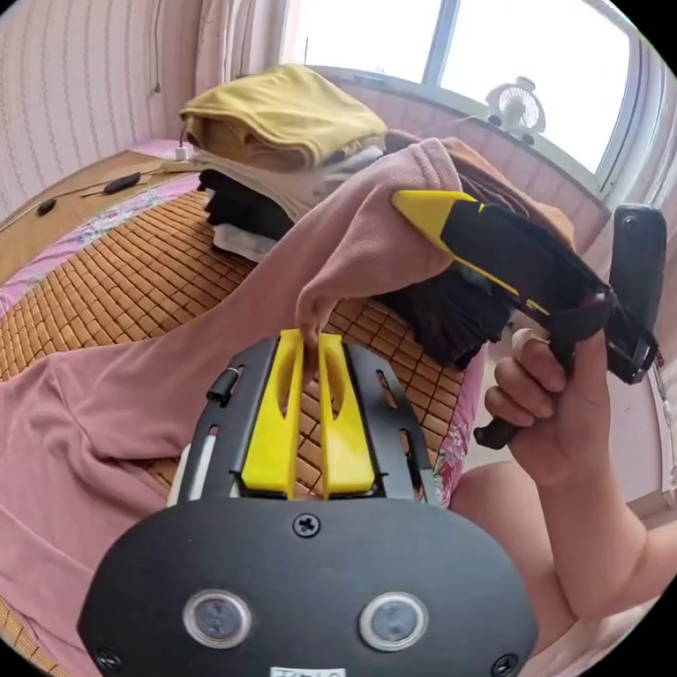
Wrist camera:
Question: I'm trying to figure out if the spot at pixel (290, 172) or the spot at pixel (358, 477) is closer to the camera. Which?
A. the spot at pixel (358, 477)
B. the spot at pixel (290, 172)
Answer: A

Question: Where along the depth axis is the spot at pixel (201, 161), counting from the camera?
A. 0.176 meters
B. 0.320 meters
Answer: B

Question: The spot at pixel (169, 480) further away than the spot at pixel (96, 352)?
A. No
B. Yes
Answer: A

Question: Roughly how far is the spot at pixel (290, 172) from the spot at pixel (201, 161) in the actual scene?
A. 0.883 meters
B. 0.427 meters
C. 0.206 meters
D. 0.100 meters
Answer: C

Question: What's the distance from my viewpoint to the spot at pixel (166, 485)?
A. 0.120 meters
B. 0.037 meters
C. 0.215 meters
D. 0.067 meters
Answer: C

